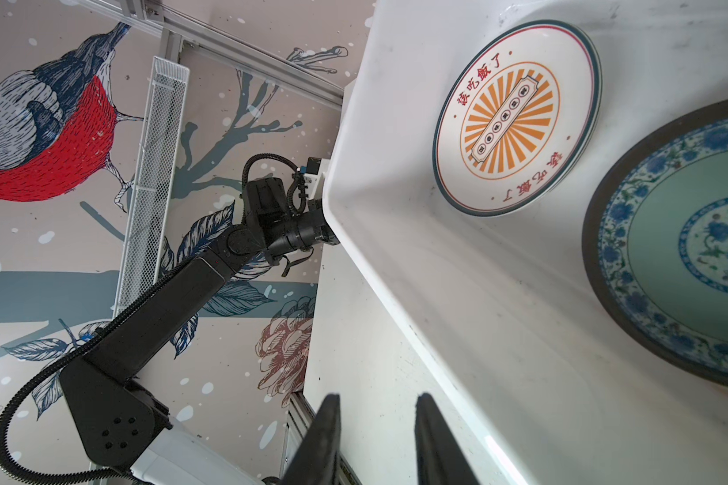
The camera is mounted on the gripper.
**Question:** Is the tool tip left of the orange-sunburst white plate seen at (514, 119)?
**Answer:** Yes.

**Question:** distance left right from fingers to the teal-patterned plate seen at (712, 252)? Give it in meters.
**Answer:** Right 0.205 m.

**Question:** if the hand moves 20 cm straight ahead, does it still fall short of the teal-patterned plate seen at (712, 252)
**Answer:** No.

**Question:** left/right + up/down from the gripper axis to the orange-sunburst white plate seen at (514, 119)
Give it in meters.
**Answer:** Right 0.142 m and up 0.052 m.

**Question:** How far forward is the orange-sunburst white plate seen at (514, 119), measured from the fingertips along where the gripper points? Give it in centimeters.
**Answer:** Roughly 25.6 cm.

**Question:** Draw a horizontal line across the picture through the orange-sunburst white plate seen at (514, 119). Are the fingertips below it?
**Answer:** Yes.

